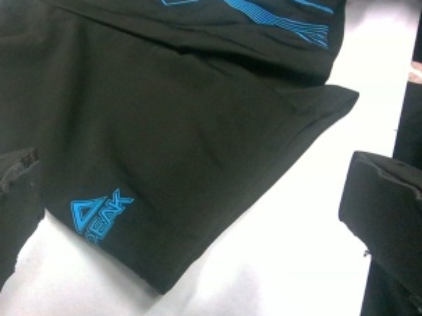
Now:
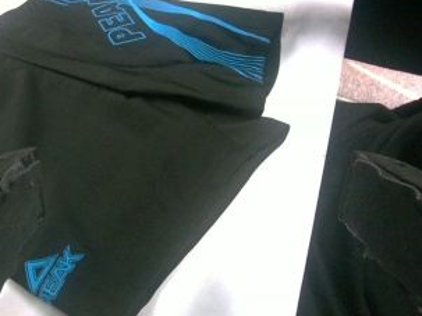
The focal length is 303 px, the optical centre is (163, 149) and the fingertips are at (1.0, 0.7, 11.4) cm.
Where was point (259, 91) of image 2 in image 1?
[324, 55]
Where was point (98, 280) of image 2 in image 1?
[149, 225]
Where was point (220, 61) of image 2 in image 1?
[280, 26]
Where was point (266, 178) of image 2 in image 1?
[331, 146]
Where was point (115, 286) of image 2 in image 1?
[168, 233]
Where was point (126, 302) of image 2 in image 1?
[180, 250]
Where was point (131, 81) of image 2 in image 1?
[185, 37]
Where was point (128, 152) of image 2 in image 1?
[181, 106]
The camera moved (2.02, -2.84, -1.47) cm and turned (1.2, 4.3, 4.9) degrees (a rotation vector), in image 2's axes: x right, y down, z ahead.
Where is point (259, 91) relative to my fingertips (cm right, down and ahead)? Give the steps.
Same point in image 1: (324, 55)
Lens distortion: small
Corrected for the turn = (324, 55) rotated by (-1.2, -4.3, -4.9) degrees = (287, 53)
Disparity in y = 53 - 91 = -38 px
Pixels from centre = 53 - 149 = -96 px
Depth = (focal length · move down - pixels from centre · move ahead) / disparity = (303 · (-2.84) - (-96) · (-1.47)) / (-38) = (-860.52 - 141.12) / (-38) = -1001.64 / (-38) = 26.4 cm
Right of the camera = (x - centre x) · depth / focal length = (259 - 163) · 26.4 / 303 = 8.4 cm
Down from the camera = (y - centre y) · depth / focal length = (91 - 149) · 26.4 / 303 = -5.1 cm
Offset = (right, down, depth) - fingertips = (8.4, -5.1, 26.4) - (1.0, 0.7, 11.4) = (7.4, -5.8, 15.0) cm
Between the fingers? no
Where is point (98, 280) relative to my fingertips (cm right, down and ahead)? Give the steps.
Same point in image 1: (149, 225)
Lens distortion: small
Corrected for the turn = (149, 225) rotated by (-1.2, -4.3, -4.9) degrees = (133, 234)
Disparity in y = 234 - 280 = -46 px
Pixels from centre = 234 - 149 = 85 px
Depth = (focal length · move down - pixels from centre · move ahead) / disparity = (303 · (-2.84) - 85 · (-1.47)) / (-46) = (-860.52 - (-124.95)) / (-46) = -735.57 / (-46) = 16.0 cm
Right of the camera = (x - centre x) · depth / focal length = (98 - 163) · 16.0 / 303 = -3.4 cm
Down from the camera = (y - centre y) · depth / focal length = (280 - 149) · 16.0 / 303 = 6.9 cm
Offset = (right, down, depth) - fingertips = (-3.4, 6.9, 16.0) - (1.0, 0.7, 11.4) = (-4.4, 6.2, 4.6) cm
Between the fingers? no
